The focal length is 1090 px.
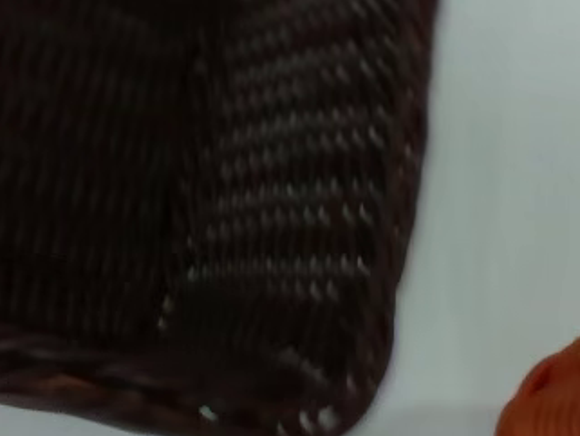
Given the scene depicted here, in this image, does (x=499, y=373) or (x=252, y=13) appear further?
(x=499, y=373)

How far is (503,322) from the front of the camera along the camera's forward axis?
1.410 ft

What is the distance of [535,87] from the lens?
1.526ft

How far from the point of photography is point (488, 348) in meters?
0.423

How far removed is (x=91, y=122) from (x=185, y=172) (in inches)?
1.33

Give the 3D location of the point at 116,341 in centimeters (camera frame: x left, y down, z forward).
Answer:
(5.3, 3.7, 33.3)

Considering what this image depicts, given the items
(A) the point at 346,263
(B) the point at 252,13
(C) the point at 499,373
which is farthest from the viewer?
(C) the point at 499,373

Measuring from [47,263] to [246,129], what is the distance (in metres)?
0.073

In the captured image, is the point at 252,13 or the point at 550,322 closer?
the point at 252,13

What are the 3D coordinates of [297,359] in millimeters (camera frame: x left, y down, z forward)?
(-2, 38, 291)

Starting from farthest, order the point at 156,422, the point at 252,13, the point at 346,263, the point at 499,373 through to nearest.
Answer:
the point at 499,373
the point at 252,13
the point at 346,263
the point at 156,422

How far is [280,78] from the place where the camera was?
34.0 centimetres

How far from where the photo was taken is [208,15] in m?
0.368

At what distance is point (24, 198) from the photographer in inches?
12.88

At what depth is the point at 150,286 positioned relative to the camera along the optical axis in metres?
0.343

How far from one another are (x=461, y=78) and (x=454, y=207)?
5.5cm

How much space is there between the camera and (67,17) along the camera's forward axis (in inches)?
13.61

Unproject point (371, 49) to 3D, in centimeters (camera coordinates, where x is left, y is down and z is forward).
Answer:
(-2.4, -4.9, 31.8)

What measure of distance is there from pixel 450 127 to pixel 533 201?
5.0 centimetres

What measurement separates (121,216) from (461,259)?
0.480 ft

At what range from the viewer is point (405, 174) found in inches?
11.79

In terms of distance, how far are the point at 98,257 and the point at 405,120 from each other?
104mm
